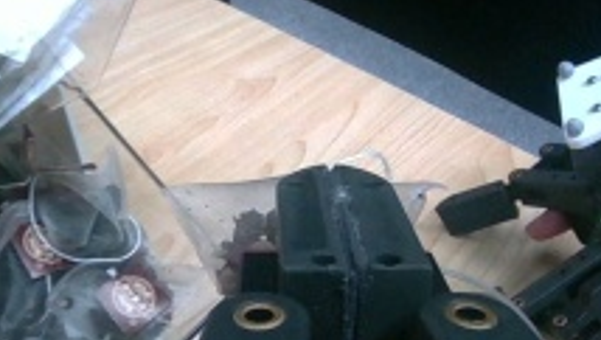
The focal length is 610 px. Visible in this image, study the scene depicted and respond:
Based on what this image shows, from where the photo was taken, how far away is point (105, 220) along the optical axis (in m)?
0.213

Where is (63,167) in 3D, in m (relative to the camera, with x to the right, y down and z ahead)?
(-0.087, -0.001, 0.218)

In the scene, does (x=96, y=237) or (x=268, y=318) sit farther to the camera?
(x=96, y=237)

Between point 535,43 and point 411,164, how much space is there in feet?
2.844

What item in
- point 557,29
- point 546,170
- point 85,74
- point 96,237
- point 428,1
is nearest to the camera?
point 85,74

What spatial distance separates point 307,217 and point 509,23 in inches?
46.37

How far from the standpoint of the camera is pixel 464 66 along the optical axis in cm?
128.7

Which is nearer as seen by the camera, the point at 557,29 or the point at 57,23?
the point at 57,23

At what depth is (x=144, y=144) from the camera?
382mm

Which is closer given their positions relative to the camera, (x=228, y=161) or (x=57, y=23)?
(x=57, y=23)

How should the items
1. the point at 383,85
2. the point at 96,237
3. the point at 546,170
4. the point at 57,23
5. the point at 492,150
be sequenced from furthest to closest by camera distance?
the point at 383,85
the point at 492,150
the point at 546,170
the point at 96,237
the point at 57,23

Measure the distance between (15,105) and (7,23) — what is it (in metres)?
0.027

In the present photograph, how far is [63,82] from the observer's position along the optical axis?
0.599 ft

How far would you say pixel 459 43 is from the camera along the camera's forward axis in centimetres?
126.9

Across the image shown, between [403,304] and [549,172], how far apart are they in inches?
10.28

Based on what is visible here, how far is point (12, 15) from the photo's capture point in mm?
157

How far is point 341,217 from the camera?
97mm

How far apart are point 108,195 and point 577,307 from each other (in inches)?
7.65

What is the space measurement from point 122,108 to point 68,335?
23.0cm

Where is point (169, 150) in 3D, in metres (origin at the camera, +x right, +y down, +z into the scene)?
(-0.083, -0.012, 0.382)

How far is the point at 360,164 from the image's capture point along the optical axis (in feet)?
1.300

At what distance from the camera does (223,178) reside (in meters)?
0.370

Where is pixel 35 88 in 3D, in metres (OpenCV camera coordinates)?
(-0.078, -0.024, 0.175)
